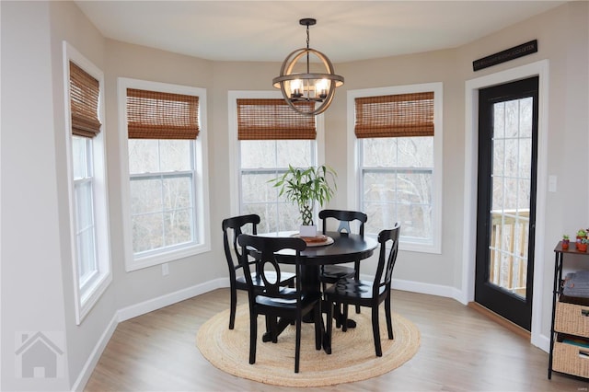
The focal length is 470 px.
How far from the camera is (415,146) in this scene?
485 cm

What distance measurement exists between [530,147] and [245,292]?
10.1 ft

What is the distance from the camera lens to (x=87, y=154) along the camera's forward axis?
3.61 metres

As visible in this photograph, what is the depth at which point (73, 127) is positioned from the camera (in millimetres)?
2975

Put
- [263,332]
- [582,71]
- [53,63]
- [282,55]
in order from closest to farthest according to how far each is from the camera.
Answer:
[53,63] → [582,71] → [263,332] → [282,55]

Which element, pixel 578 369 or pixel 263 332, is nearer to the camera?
pixel 578 369

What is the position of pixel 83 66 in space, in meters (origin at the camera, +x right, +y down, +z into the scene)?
(-1.45, -0.89, 3.21)

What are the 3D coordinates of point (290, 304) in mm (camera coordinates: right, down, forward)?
(-28, 737, 3178)

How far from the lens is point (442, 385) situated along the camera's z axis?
2.96m

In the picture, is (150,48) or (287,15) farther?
(150,48)

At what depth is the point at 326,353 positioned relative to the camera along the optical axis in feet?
11.2

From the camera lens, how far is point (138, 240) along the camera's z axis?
4.43 metres

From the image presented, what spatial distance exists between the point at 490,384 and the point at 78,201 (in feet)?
9.91

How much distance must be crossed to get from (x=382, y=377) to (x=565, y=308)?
48.8 inches

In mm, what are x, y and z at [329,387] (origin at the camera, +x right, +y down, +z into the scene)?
(219, 1219, 2961)

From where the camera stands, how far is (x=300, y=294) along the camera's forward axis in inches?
121

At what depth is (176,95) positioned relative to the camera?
4555 millimetres

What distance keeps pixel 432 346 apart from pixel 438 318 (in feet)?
2.08

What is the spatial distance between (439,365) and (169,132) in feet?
10.2

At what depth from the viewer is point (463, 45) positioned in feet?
14.4

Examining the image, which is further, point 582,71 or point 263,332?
point 263,332

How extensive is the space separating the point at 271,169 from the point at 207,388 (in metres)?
2.70

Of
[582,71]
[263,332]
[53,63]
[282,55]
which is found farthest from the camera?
[282,55]
